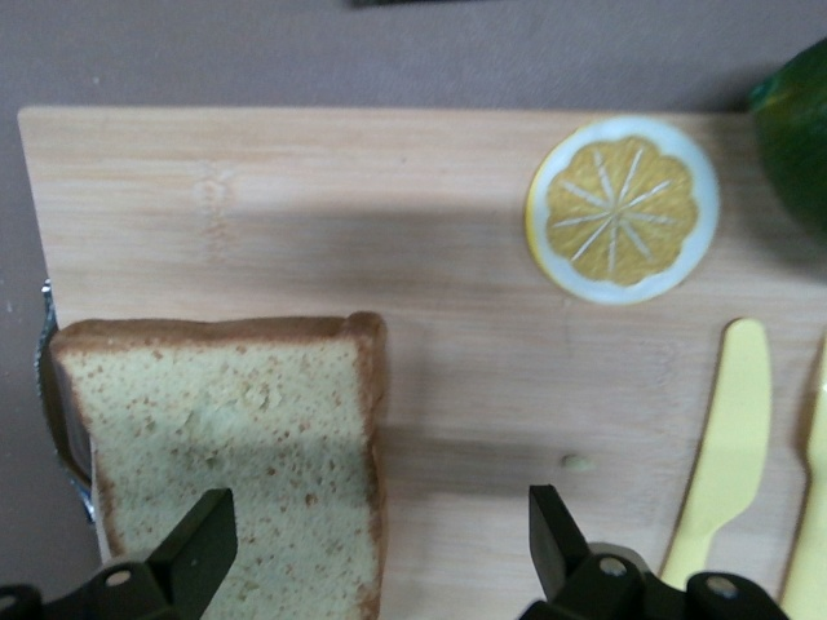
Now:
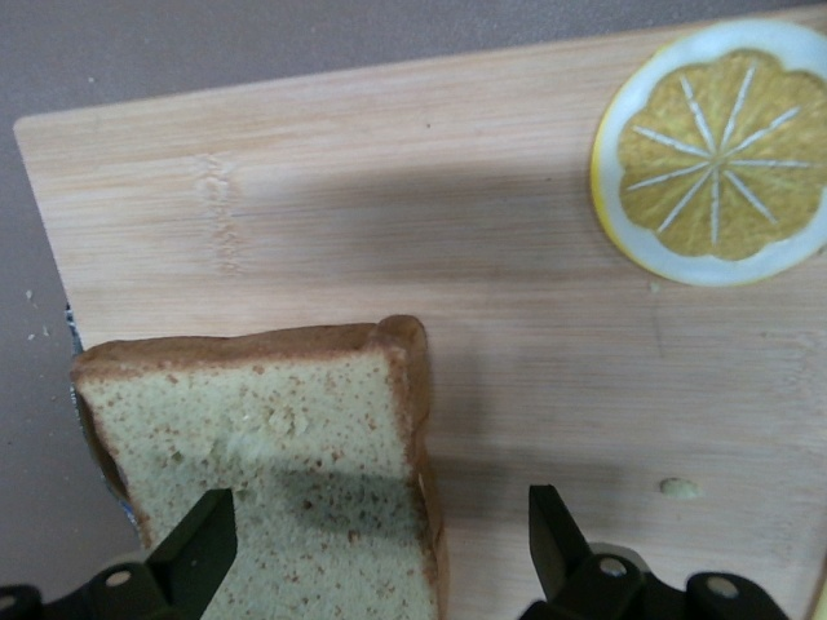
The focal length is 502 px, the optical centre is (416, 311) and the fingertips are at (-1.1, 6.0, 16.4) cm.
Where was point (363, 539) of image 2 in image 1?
[318, 502]
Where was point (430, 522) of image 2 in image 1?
[379, 487]
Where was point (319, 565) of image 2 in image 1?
[276, 526]
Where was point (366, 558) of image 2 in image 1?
[319, 520]
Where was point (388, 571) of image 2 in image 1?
[338, 531]
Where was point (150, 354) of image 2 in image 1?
[137, 331]
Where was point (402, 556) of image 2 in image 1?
[352, 517]
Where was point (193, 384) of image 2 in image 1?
[177, 360]
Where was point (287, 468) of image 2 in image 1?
[257, 438]
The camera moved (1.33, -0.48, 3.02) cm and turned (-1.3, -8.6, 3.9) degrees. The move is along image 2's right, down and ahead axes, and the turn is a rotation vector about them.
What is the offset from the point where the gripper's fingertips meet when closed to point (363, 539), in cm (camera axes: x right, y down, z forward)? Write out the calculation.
Same point in image 1: (318, 502)
Lens distortion: small
Without the rotation = (318, 502) rotated by (1.3, 8.6, -3.9) degrees = (407, 490)
Disparity in y = 490 - 539 = -49 px
Pixels from centre = 490 - 311 = 179 px
Depth = (focal length * move down - pixels from centre * move ahead) / disparity = (502 * (-0.48) - 179 * 3.02) / (-49) = (-240.96 - 540.58) / (-49) = -781.54 / (-49) = 15.9 cm
Right of the camera = (x - centre x) * depth / focal length = (363 - 416) * 15.9 / 502 = -1.7 cm
Down from the camera = (y - centre y) * depth / focal length = (539 - 311) * 15.9 / 502 = 7.2 cm
From the fingertips = (right, down, depth) - fingertips = (-1.7, 7.2, 15.9) - (-1.1, 6.0, 16.4) = (-0.6, 1.2, -0.5) cm
Is that point where the fingertips would close? maybe
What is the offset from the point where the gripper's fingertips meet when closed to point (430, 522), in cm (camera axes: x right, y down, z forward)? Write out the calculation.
Same point in image 1: (379, 487)
Lens distortion: small
Without the rotation = (379, 487) rotated by (1.3, 8.6, -3.9) degrees = (466, 474)
Disparity in y = 474 - 522 = -48 px
Pixels from centre = 474 - 311 = 163 px
Depth = (focal length * move down - pixels from centre * move ahead) / disparity = (502 * (-0.48) - 163 * 3.02) / (-48) = (-240.96 - 492.26) / (-48) = -733.22 / (-48) = 15.3 cm
Right of the camera = (x - centre x) * depth / focal length = (430 - 416) * 15.3 / 502 = 0.4 cm
Down from the camera = (y - centre y) * depth / focal length = (522 - 311) * 15.3 / 502 = 6.4 cm
From the fingertips = (right, down, depth) - fingertips = (0.4, 6.4, 15.3) - (-1.1, 6.0, 16.4) = (1.5, 0.4, -1.1) cm
Is that point where the fingertips would close? yes
